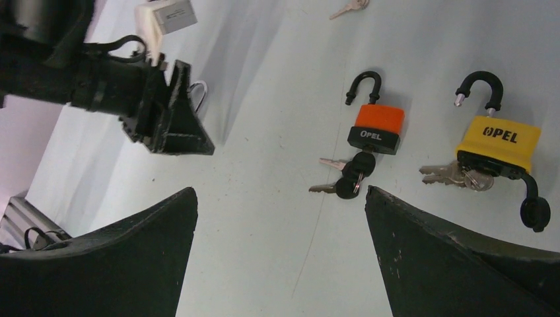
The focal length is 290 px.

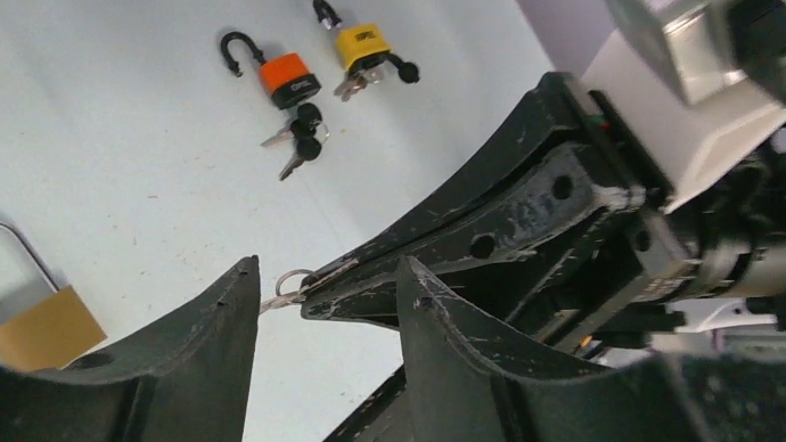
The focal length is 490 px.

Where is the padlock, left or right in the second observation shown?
left

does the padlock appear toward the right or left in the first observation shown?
right

